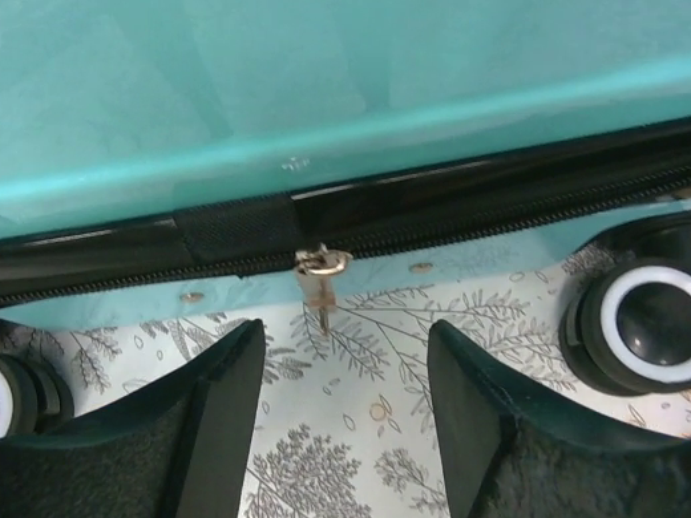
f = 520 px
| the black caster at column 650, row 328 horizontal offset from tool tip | Right 12.1 cm. |
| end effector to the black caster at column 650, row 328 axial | 3.2 cm. |
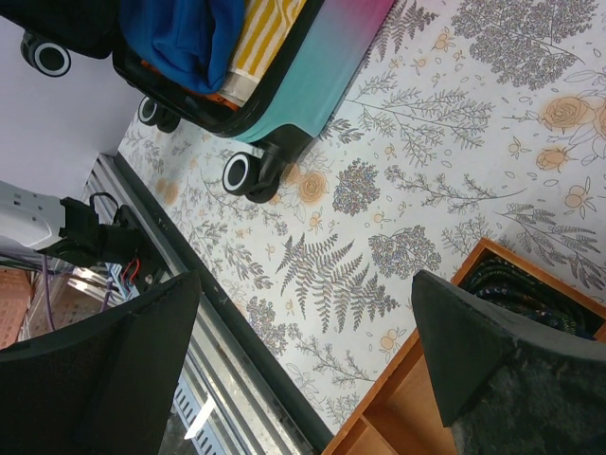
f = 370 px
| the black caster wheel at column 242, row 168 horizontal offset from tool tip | Left 7.7 cm. |
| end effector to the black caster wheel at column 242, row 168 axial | 26.4 cm. |
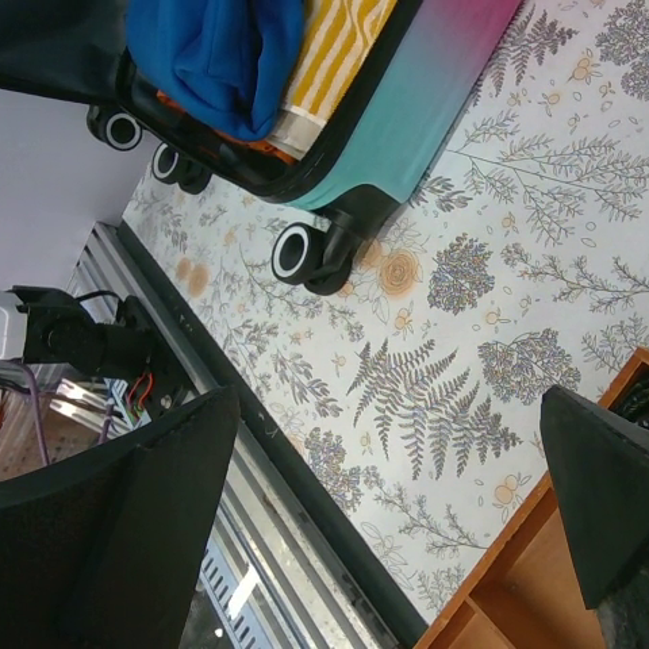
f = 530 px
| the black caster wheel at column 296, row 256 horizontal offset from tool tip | Left 8.0 cm. |
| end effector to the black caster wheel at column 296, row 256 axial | 25.8 cm. |
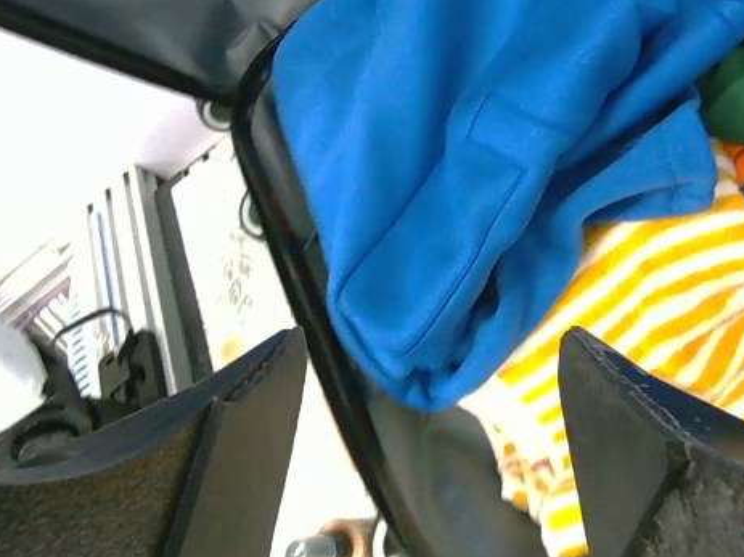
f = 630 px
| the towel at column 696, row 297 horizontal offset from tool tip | Right 12.7 cm. |
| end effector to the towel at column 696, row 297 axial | 9.8 cm. |
